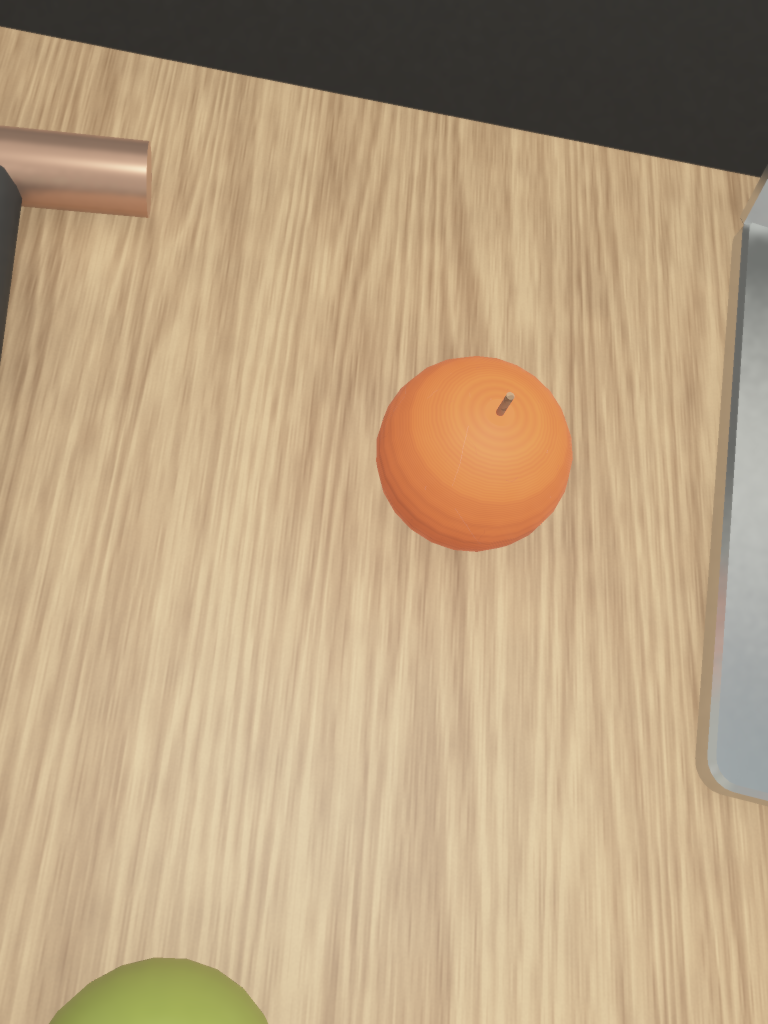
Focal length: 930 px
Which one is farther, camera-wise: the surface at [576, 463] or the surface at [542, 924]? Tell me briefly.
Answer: The surface at [576, 463], I'd say.
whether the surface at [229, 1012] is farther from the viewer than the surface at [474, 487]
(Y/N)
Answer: N
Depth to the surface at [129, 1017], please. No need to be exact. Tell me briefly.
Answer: The surface at [129, 1017] sits about 21 centimeters away.
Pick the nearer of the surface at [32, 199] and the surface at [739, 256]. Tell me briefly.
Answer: The surface at [32, 199] is nearer the lens.
